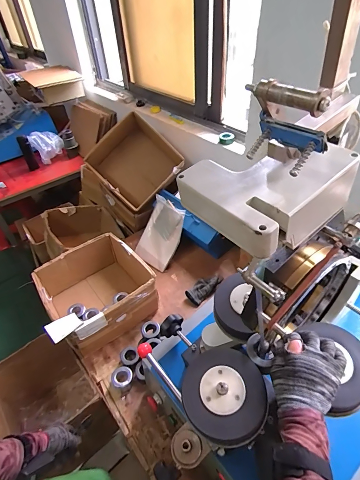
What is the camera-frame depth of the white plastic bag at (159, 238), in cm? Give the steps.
Edge pixels: (172, 203), (148, 264)
Physical span across the line of sight ≈ 27.5 cm
Span in pixels = √((172 - 148)² + (264 - 203)²) = 66 px
Focal length ≈ 290 px
Depth = focal length × physical span / span in pixels = 290 × 27.5 / 66 = 120.8 cm
